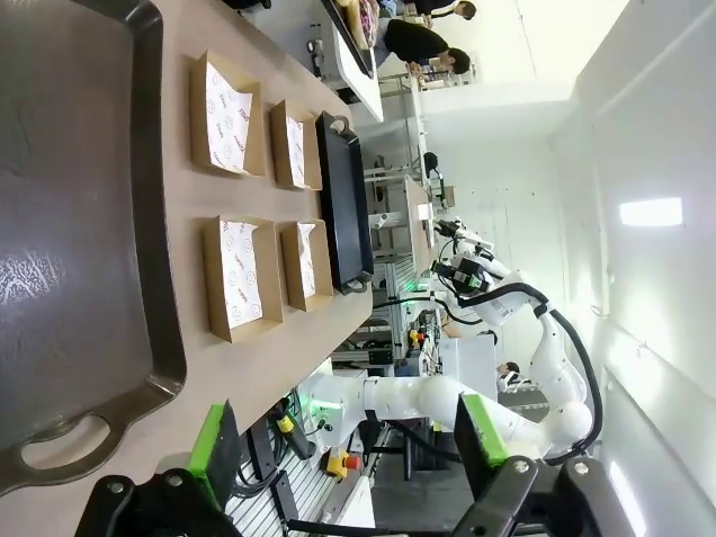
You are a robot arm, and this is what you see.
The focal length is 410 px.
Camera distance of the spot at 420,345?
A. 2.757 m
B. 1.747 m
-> A. 2.757 m
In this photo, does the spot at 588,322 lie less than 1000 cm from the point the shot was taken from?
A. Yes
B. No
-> A. Yes
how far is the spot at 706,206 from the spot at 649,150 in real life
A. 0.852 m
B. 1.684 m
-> A. 0.852 m
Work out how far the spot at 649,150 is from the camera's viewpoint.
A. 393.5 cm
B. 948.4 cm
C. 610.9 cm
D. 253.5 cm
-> D. 253.5 cm
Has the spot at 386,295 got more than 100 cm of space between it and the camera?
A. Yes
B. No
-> A. Yes
